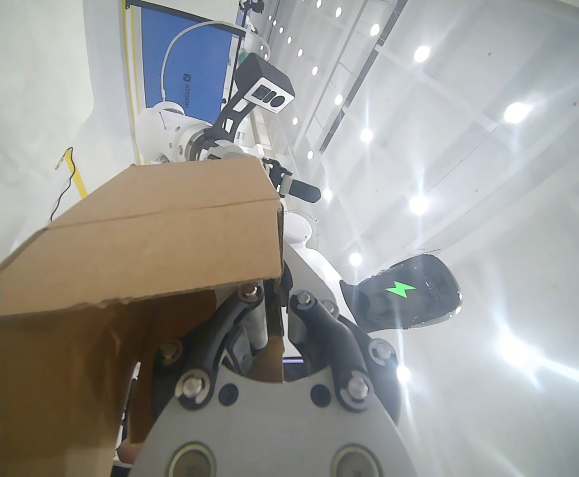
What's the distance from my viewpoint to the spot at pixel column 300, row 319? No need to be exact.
The depth of the spot at pixel column 300, row 319 is 0.08 m.
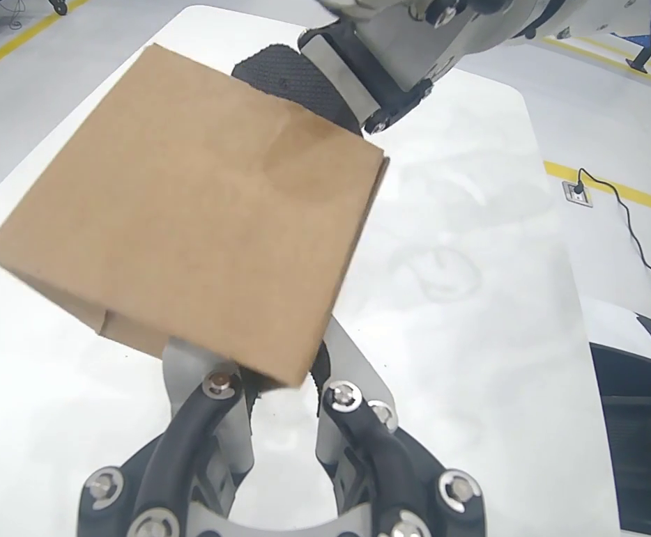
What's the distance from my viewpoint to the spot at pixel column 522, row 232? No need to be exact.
The depth of the spot at pixel column 522, row 232 is 0.41 m.
